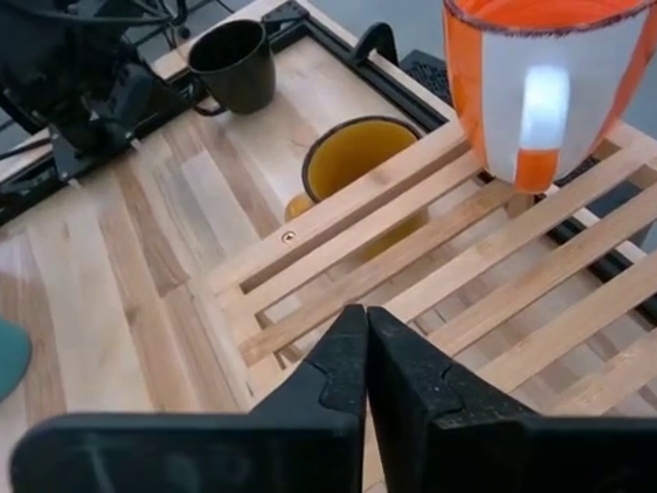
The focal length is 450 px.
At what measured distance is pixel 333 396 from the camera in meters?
0.063

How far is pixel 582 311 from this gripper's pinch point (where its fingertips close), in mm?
136

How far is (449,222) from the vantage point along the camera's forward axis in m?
0.242

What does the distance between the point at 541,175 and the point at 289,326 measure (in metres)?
0.137

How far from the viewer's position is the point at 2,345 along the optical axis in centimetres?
47.0

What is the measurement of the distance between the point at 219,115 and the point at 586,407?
1.983 ft

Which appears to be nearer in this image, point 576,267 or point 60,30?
point 576,267

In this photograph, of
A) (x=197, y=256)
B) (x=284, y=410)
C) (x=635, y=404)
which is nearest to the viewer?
(x=284, y=410)

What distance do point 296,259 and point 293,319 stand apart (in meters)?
0.045

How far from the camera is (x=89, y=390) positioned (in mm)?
457

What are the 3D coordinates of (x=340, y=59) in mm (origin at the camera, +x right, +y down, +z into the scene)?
(16, -268, 636)

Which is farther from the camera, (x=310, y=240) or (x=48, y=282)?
(x=48, y=282)

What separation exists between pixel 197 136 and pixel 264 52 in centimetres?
15.7

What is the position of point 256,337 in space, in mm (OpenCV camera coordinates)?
(-38, 48, 233)

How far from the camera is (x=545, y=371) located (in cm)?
34.8

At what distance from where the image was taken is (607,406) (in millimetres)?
175

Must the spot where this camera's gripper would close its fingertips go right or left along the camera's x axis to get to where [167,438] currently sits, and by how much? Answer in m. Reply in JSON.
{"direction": "left", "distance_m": 0.023}

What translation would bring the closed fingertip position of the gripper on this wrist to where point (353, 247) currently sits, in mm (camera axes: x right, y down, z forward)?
(4, -18, 144)

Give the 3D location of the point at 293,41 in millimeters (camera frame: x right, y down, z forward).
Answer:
(-55, -322, 696)

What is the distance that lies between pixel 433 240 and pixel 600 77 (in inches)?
4.16

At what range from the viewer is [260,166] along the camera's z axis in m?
0.571

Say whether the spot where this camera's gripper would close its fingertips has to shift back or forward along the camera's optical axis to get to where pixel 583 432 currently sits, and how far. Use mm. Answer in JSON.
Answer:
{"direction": "back", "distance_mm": 75}

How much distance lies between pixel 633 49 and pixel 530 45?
1.50 inches

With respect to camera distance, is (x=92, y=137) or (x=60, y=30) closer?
(x=60, y=30)

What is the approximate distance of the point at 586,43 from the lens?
15.6cm

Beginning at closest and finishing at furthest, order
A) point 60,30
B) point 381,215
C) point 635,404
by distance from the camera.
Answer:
point 381,215
point 635,404
point 60,30

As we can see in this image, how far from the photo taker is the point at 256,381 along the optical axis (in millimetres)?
218
